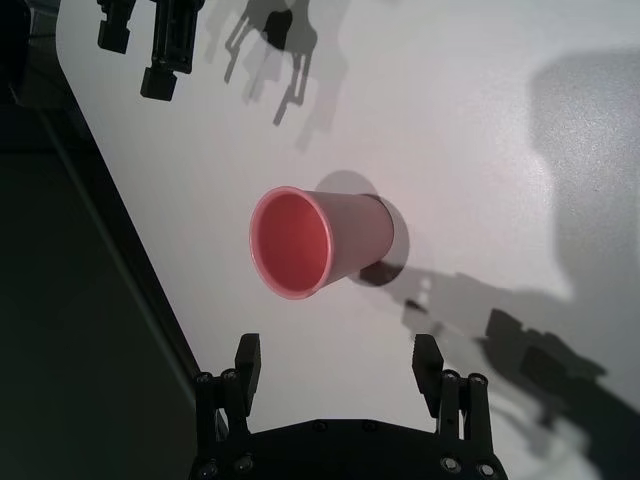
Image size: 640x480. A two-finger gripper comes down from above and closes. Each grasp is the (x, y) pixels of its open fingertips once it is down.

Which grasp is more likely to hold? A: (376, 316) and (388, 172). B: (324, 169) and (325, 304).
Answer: B

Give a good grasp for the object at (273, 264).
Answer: [[306, 169], [328, 306]]

